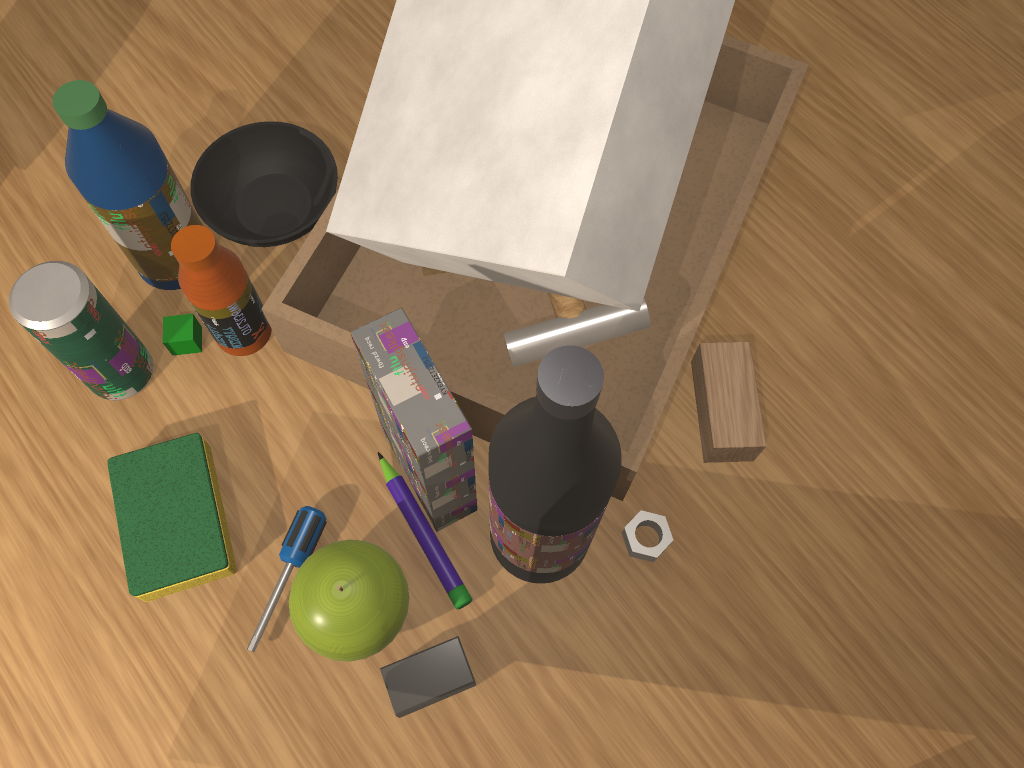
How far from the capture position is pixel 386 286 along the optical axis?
76.3 centimetres

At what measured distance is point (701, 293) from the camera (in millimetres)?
684

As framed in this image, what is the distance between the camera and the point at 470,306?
0.76m

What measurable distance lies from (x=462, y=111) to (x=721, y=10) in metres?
0.17

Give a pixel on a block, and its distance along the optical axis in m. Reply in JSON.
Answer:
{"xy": [182, 334], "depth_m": 0.720}

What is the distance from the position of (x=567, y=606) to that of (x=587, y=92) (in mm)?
361

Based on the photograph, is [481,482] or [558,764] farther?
[481,482]

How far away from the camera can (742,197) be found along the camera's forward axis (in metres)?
0.72

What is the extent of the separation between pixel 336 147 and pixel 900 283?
511mm

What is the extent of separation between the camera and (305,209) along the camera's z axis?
2.592ft

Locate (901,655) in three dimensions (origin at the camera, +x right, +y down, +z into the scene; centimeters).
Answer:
(28.2, 19.7, 65.6)

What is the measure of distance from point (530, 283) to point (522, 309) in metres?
0.15

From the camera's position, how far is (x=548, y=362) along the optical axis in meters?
0.41

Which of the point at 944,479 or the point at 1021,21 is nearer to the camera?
the point at 944,479

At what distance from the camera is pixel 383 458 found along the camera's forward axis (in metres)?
0.70

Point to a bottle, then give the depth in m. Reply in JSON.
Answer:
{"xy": [125, 181], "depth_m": 0.632}

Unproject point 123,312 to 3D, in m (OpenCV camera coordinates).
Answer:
(-0.323, -0.059, 0.753)

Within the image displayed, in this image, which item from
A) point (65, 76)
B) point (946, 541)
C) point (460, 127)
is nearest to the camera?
point (460, 127)

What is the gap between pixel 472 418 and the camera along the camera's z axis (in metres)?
0.68
